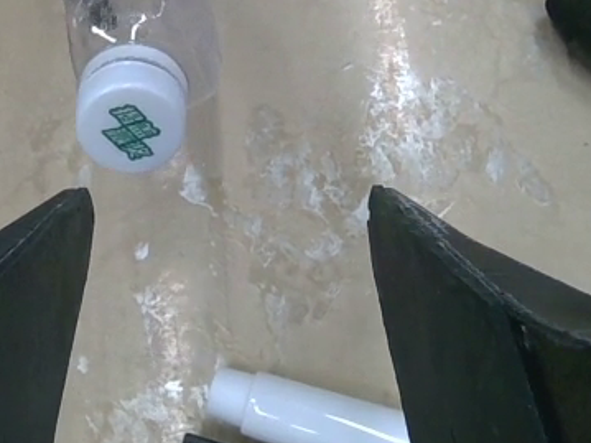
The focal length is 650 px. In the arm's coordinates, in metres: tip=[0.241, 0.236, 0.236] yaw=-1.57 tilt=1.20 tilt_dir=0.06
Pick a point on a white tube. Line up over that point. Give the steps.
White tube: at (336, 429)
Going straight down, the gripper lands at: (288, 283)
Offset right in the picture ≈ 0.023 m
Offset up in the picture ≈ -0.070 m
Picture right, in the arm's axes = (cos(yaw), sin(yaw)) = (cos(-1.57), sin(-1.57)) = (0.001, -1.000)
Picture up, in the arm's axes = (-sin(yaw), cos(yaw)) = (1.000, 0.001)
Move = offset right * picture right + offset up * picture up = 0.023 * (0.001, -1.000) + (-0.070) * (1.000, 0.001) = (-0.070, -0.023) m
Goal = tip + move = (0.241, 0.236) + (-0.070, -0.023) = (0.171, 0.213) m
Length of the move = sqrt((-0.070)^2 + (-0.023)^2) = 0.074 m
Lined up to begin with (within 0.02 m)? 0.074 >= 0.02, so no
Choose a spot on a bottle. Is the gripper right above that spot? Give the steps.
Bottle: at (142, 32)
Going straight down, the gripper lands at: (288, 283)
Offset right in the picture ≈ -0.028 m
Offset up in the picture ≈ 0.055 m
Picture right, in the arm's axes = (cos(yaw), sin(yaw)) = (cos(-1.57), sin(-1.57)) = (0.001, -1.000)
Picture up, in the arm's axes = (-sin(yaw), cos(yaw)) = (1.000, 0.001)
Move = offset right * picture right + offset up * picture up = -0.028 * (0.001, -1.000) + 0.055 * (1.000, 0.001) = (0.055, 0.028) m
Goal = tip + move = (0.241, 0.236) + (0.055, 0.028) = (0.296, 0.264) m
Length of the move = sqrt(0.055^2 + 0.028^2) = 0.062 m
Lined up (within 0.02 m)? 0.062 >= 0.02, so no
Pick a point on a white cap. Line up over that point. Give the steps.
White cap: at (130, 116)
Going straight down, the gripper lands at: (288, 283)
Offset right in the picture ≈ -0.026 m
Offset up in the picture ≈ 0.025 m
Picture right, in the arm's axes = (cos(yaw), sin(yaw)) = (cos(-1.57), sin(-1.57)) = (0.001, -1.000)
Picture up, in the arm's axes = (-sin(yaw), cos(yaw)) = (1.000, 0.001)
Move = offset right * picture right + offset up * picture up = -0.026 * (0.001, -1.000) + 0.025 * (1.000, 0.001) = (0.025, 0.026) m
Goal = tip + move = (0.241, 0.236) + (0.025, 0.026) = (0.266, 0.262) m
Length of the move = sqrt(0.025^2 + 0.026^2) = 0.036 m
Lined up to begin with (within 0.02 m)? 0.036 >= 0.02, so no
